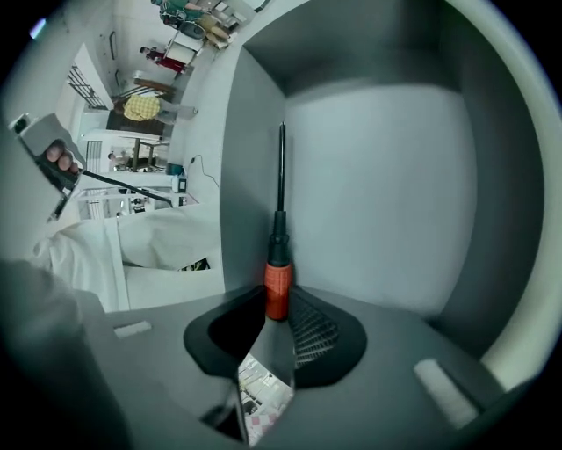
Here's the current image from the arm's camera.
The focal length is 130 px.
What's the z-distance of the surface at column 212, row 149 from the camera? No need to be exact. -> 146 cm
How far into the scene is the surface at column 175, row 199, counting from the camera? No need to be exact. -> 203 cm
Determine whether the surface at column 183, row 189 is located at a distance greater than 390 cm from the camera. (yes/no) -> no
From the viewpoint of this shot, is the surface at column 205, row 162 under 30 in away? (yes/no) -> no
